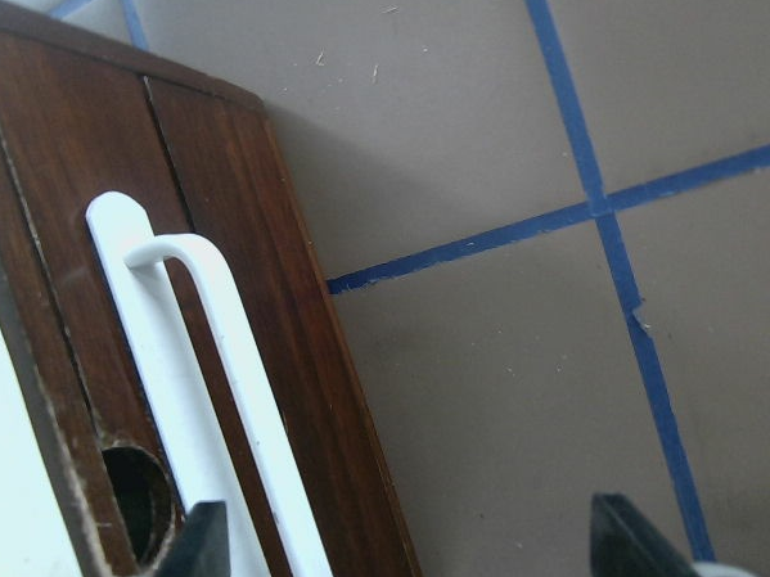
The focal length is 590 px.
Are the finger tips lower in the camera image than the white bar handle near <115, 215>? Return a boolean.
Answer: True
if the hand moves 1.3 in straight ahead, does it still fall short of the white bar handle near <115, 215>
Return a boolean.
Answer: True
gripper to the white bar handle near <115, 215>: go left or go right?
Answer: left
